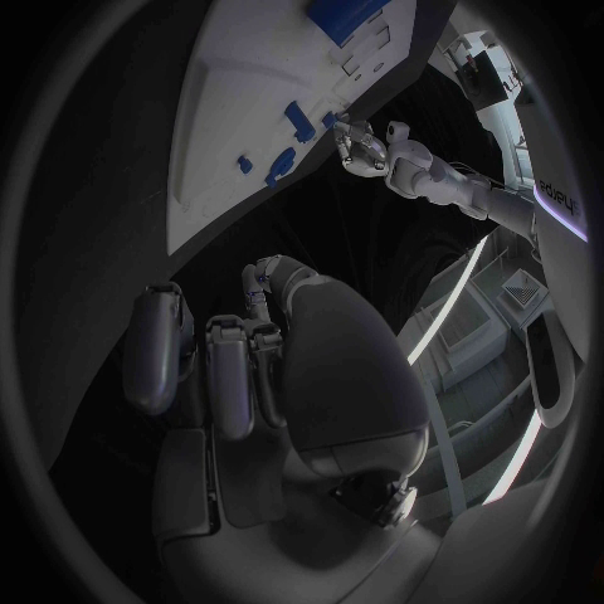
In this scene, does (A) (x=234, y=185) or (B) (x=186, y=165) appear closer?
(B) (x=186, y=165)

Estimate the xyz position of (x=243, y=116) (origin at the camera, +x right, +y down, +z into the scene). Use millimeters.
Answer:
(-43, -118, 101)

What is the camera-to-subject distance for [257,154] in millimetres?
181

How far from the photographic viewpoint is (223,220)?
0.321 m

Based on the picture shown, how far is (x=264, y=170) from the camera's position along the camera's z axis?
0.268m

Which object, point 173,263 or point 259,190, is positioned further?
point 259,190

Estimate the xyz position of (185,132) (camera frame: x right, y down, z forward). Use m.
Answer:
(-0.073, -0.088, 0.076)

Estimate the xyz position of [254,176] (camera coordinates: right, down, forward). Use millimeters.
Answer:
(-72, -171, 256)

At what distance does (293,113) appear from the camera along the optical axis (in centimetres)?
13.8

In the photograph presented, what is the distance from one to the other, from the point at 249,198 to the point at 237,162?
20.9 centimetres

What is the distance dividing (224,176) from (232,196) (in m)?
0.101

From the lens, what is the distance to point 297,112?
13.7 centimetres

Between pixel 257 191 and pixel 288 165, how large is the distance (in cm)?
9.8

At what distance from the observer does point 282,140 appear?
0.673 ft

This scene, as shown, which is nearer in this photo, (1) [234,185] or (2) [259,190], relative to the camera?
(1) [234,185]

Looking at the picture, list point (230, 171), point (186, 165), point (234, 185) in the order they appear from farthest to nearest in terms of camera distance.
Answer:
point (234, 185), point (230, 171), point (186, 165)

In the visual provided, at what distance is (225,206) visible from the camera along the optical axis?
0.859ft

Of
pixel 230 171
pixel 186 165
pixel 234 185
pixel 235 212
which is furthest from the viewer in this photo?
pixel 235 212

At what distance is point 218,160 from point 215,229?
222mm

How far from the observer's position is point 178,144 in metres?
0.083

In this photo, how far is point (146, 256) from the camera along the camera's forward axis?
15.4 centimetres

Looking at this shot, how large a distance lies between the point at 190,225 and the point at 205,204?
0.109 feet

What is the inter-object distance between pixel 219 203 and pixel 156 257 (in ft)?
0.367
